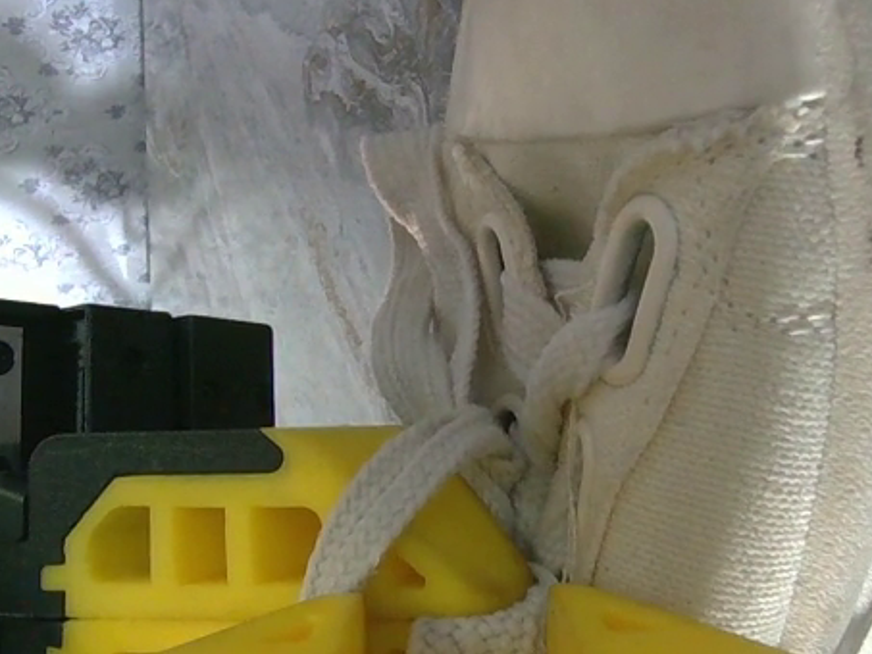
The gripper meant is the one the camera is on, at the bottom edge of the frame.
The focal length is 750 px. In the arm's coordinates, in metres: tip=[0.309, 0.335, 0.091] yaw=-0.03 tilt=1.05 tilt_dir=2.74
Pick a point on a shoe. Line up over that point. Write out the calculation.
Shoe: at (722, 304)
Going straight down, the gripper lands at: (457, 623)
Gap right in the image ≈ 0.020 m
Gap up in the image ≈ 0.040 m
Image right, in the arm's axes = (cos(yaw), sin(yaw)) = (cos(-0.03), sin(-0.03)) = (1.000, -0.030)
Image up, in the arm's axes = (-sin(yaw), cos(yaw)) = (0.030, 1.000)
Move = gap right · image right + gap up · image up = 0.020 · (1.000, -0.030) + 0.040 · (0.030, 1.000) = (0.021, 0.039) m
Goal = tip + move = (0.309, 0.335) + (0.021, 0.039) = (0.330, 0.374) m
Length of the move = √(0.021² + 0.039²) = 0.044 m
Lined up already (within 0.02 m)? 0.044 ≥ 0.02, so no
